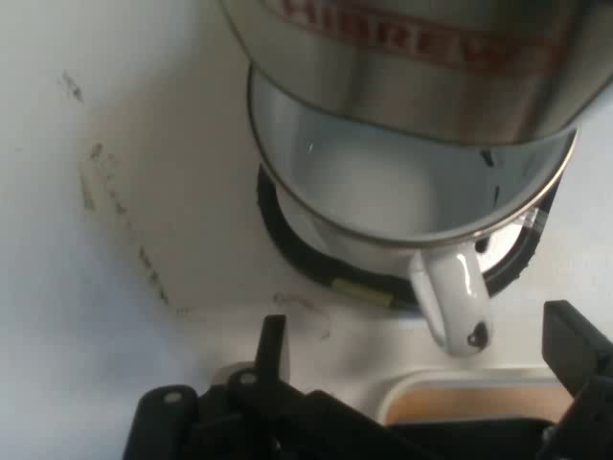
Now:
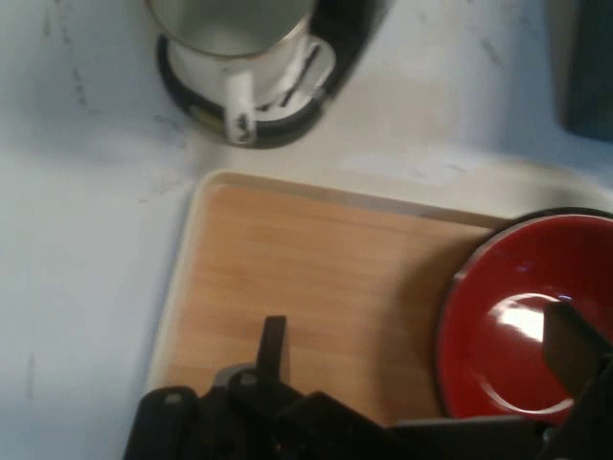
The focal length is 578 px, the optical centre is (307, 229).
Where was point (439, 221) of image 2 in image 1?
out of view
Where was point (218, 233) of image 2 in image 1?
out of view
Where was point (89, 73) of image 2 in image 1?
[163, 250]
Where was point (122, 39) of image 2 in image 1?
[199, 189]
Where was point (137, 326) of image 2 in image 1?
out of view
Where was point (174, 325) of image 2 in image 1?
out of view
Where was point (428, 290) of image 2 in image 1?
out of view
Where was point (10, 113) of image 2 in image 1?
[58, 340]
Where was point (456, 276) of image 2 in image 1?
out of view
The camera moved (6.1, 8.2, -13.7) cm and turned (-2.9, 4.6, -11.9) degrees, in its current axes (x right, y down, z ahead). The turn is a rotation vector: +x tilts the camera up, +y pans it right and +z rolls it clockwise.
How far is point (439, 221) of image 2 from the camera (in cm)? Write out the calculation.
Match in image 1: out of view, so can't triangulate
Depth ≈ 36.9 cm
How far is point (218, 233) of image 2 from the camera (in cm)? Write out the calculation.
Match in image 1: out of view, so can't triangulate
Depth ≈ 36.1 cm
